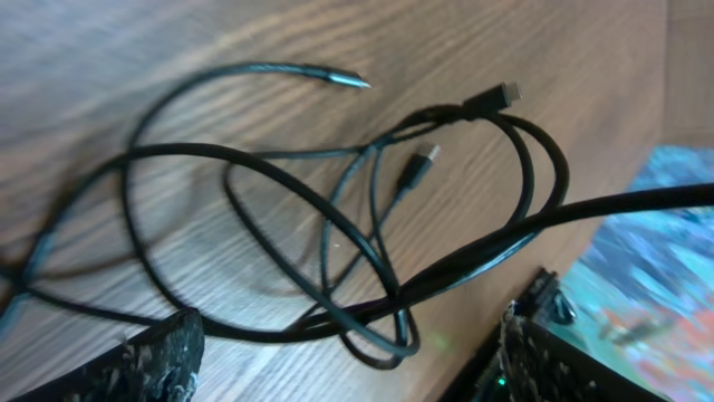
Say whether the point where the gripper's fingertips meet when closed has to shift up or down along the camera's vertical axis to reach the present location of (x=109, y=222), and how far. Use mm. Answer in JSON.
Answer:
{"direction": "up", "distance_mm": 24}

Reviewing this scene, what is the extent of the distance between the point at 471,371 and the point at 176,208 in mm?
329

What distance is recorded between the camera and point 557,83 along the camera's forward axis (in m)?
0.376

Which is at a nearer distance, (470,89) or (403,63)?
(403,63)

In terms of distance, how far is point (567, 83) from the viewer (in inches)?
15.30

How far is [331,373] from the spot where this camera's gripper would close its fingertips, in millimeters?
195

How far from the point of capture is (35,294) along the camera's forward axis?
154 mm

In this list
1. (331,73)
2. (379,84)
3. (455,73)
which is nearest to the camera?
(331,73)

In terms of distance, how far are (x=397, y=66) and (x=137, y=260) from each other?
0.194 meters

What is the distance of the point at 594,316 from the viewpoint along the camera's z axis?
1062mm

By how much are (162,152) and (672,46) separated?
71.6 cm

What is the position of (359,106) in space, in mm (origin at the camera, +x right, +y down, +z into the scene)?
(1, -62, 235)

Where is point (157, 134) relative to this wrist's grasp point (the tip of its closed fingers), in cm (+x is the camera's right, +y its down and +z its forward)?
(-9.4, -6.5, 7.5)

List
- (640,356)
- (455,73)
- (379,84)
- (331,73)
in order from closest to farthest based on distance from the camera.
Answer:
(331,73) → (379,84) → (455,73) → (640,356)

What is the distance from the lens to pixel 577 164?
0.440m

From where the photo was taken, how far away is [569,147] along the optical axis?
0.419m

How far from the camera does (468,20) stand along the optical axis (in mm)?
279

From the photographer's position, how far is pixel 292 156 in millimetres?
214

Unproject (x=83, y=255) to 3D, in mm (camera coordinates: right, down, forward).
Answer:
(-124, 24, 162)

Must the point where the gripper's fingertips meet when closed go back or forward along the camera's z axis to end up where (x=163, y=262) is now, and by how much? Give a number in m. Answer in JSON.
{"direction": "forward", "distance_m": 0.087}

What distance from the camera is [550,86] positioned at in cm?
36.8

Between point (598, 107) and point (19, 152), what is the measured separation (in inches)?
21.17

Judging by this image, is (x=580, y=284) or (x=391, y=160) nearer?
(x=391, y=160)

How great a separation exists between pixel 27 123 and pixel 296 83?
0.397 ft

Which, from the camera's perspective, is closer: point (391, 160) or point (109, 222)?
point (109, 222)

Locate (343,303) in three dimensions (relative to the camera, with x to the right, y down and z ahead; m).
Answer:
(-0.011, 0.073, 0.260)

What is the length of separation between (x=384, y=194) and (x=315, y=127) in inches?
2.92
